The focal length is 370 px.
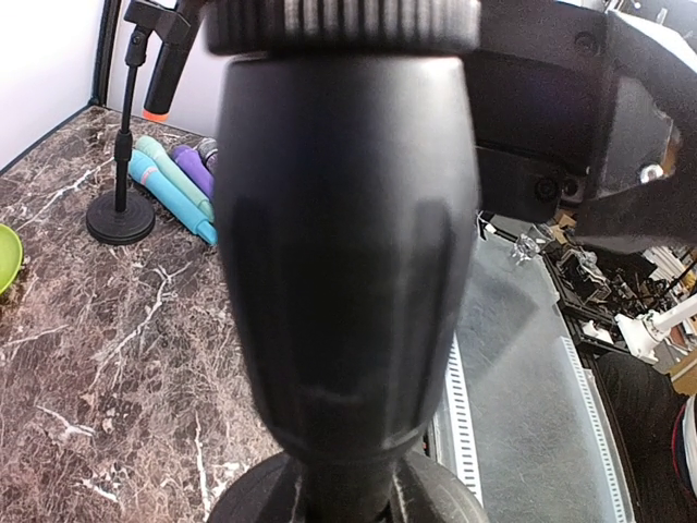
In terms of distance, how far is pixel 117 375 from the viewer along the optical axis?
34.6 cm

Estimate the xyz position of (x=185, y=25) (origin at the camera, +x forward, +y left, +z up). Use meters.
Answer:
(0.308, 0.158, 0.243)

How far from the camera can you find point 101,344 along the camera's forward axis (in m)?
0.360

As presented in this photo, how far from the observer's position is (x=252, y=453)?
1.156 feet

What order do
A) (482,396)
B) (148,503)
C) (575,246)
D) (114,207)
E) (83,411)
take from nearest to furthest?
(148,503) → (83,411) → (114,207) → (482,396) → (575,246)

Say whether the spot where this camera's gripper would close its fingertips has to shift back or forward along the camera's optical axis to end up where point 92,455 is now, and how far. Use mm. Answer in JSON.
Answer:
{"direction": "forward", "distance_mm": 183}

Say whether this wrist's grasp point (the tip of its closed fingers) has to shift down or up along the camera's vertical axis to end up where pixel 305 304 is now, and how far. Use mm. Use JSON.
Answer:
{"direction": "up", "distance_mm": 49}

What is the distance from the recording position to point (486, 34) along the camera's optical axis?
0.286ft

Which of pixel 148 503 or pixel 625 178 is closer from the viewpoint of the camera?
pixel 625 178

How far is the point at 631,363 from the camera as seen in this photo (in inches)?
28.24

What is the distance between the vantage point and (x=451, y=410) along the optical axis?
1.605 feet

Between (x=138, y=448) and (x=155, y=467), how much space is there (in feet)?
0.085

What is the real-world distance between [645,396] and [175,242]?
1.050 m

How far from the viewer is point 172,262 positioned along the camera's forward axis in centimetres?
48.4

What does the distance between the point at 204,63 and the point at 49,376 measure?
67.7 cm

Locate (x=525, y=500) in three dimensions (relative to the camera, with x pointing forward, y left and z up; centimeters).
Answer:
(41.4, -26.5, -33.9)

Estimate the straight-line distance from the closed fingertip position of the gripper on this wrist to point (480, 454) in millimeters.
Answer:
459

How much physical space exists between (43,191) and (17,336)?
26.9cm

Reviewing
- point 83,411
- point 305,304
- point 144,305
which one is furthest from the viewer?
point 144,305

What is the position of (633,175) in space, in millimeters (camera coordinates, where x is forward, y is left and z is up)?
(76, -78, 23)

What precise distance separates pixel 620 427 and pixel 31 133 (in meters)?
1.351

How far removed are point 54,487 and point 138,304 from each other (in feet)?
0.798

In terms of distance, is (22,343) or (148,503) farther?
(22,343)

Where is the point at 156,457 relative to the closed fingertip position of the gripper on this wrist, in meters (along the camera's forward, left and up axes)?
(0.214, 0.185, -0.139)

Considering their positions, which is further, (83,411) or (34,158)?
(34,158)

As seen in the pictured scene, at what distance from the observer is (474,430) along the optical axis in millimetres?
477

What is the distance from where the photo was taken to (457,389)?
522mm
